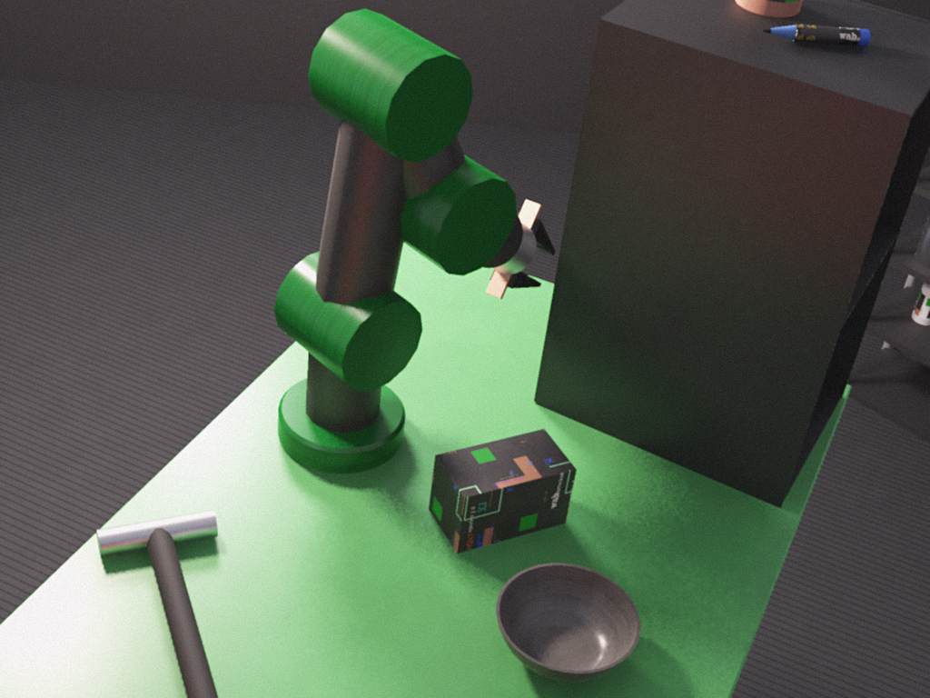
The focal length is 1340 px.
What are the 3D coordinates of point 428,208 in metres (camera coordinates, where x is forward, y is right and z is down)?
(1.245, -0.034, -0.130)

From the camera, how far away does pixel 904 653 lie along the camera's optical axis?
248.2cm

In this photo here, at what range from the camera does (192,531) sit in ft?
4.193

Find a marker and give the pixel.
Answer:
(823,34)

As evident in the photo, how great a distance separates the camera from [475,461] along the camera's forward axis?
1319 millimetres

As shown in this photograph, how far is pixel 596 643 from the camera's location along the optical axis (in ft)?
4.063

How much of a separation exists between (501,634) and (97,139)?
2848mm

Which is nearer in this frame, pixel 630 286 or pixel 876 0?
pixel 630 286

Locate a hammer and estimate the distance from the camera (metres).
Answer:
[171, 584], 1.213 metres

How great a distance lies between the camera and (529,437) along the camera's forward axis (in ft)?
4.451

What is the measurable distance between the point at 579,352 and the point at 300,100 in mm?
2700

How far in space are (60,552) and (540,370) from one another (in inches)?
51.77

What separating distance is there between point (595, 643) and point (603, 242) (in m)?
0.403

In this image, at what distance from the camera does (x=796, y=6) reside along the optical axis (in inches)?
51.52

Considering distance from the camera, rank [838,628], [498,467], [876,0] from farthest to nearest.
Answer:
1. [876,0]
2. [838,628]
3. [498,467]

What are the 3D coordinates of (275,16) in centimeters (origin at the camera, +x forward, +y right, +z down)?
(382.5, -54.0, -94.6)

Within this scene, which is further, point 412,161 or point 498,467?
point 498,467

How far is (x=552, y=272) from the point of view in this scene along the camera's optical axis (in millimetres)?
3407

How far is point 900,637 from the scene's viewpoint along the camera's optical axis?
8.244ft
